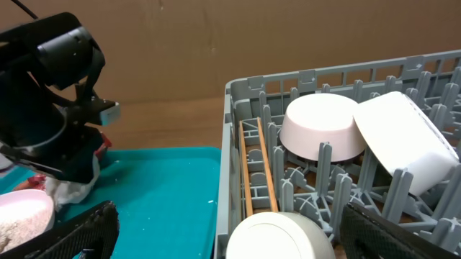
TCP approach distance the teal tray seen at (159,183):
22.7 cm.
claw tip to the grey dish rack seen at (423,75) distance:
44.8 cm.
forward distance from the jaw tips along the tool axis to the white bowl seen at (408,144):
11.9 cm.
lateral gap from the jaws to the white bowl seen at (408,144):
Right: 16.7 cm.
